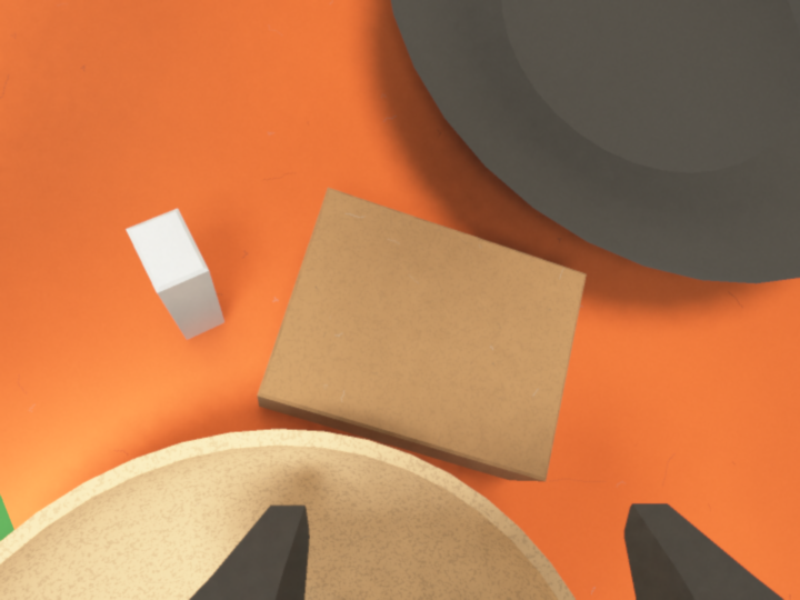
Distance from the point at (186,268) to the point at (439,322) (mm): 65
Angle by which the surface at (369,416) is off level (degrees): 0
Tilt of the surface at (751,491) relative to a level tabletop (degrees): 0
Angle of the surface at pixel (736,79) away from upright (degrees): 90
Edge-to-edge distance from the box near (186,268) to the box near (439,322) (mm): 17
